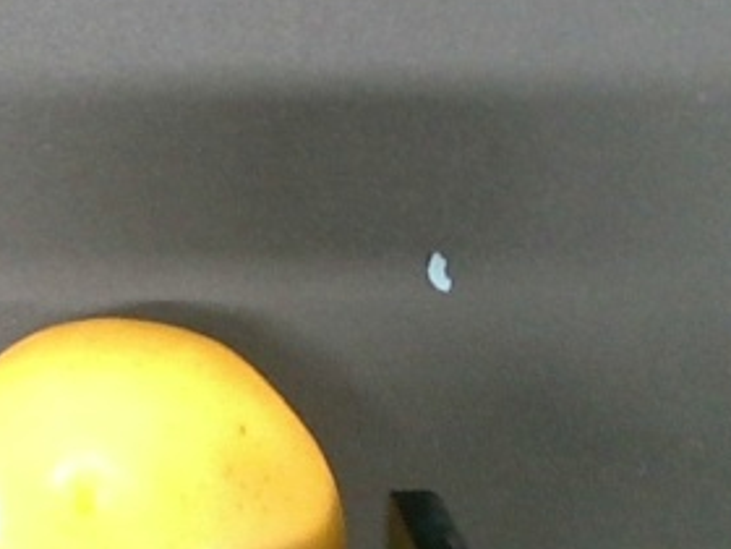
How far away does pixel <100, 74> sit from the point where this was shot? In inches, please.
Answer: 6.2
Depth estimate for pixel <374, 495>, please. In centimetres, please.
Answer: 18.7
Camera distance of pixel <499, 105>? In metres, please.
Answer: 0.170
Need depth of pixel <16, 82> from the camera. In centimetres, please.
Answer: 15.5
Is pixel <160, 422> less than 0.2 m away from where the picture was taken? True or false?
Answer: true
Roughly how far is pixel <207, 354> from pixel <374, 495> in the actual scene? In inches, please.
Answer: 2.1
